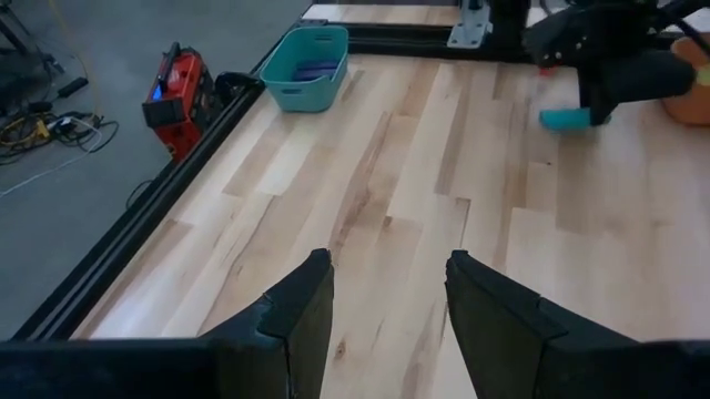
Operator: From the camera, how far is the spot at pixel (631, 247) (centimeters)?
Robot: 34.4 centimeters.
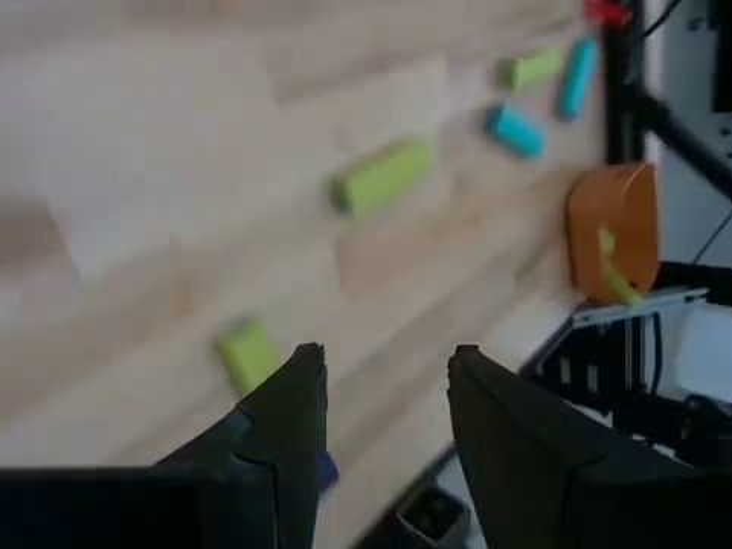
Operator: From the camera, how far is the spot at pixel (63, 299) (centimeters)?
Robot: 21.4 centimeters.
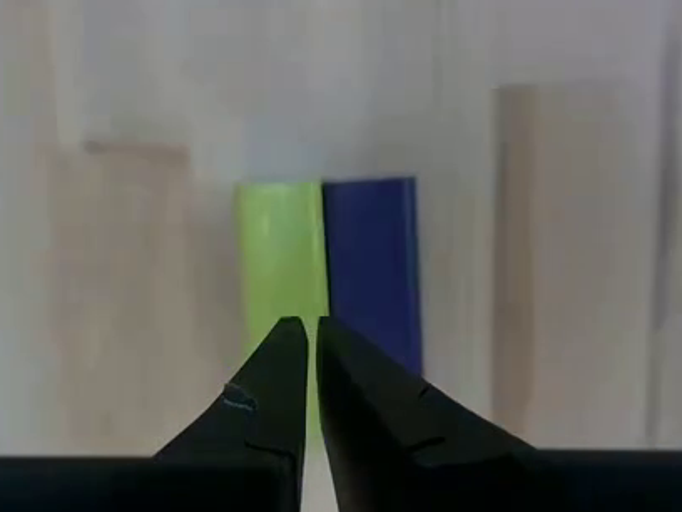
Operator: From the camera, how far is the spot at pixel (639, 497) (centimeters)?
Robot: 3.8 centimeters.
